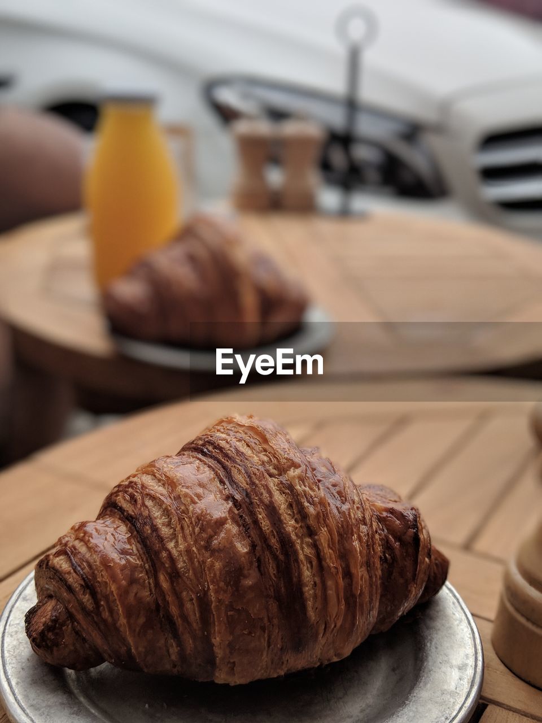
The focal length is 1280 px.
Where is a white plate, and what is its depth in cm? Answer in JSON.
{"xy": [206, 359], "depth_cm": 88.3}
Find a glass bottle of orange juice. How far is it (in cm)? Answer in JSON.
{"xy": [129, 186], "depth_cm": 98.4}
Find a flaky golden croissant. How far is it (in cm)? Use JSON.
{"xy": [231, 564], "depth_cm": 55.4}
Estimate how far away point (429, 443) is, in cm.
75.7
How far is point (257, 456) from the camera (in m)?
0.568
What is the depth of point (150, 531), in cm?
56.0
